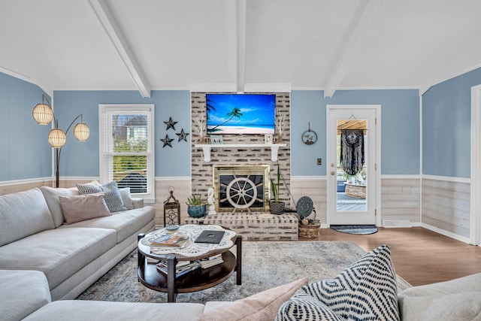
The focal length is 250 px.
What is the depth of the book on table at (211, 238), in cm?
238.1
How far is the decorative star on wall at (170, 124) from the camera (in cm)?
449.2
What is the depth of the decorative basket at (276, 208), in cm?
423.4
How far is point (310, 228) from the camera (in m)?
3.93
